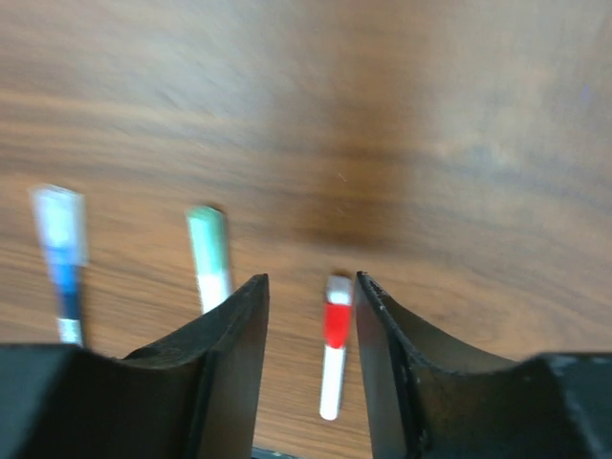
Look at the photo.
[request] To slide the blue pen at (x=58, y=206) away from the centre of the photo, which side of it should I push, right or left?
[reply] right
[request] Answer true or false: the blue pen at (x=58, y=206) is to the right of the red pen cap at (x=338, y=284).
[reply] false
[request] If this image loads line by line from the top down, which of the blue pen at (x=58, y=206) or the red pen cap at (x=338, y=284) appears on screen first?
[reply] the blue pen
